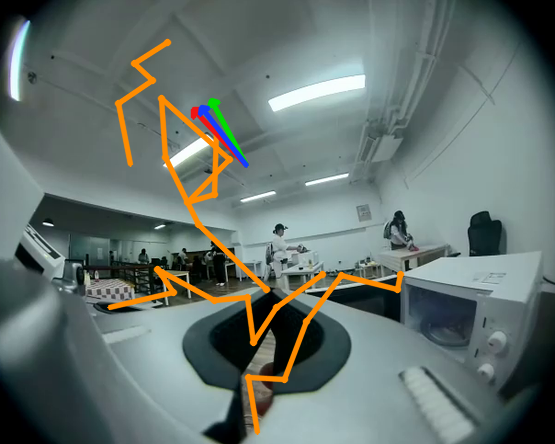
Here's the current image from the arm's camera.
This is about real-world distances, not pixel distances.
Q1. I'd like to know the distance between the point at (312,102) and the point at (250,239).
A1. 16.5 ft

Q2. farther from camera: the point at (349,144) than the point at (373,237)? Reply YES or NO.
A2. NO

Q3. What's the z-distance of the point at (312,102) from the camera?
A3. 6.5 ft

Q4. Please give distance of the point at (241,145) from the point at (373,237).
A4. 15.8 ft

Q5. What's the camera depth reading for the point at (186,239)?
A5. 19.2 ft

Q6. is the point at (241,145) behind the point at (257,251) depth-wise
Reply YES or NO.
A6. NO

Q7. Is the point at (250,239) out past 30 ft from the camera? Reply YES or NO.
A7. NO

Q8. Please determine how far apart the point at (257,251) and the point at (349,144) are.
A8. 15.9 ft

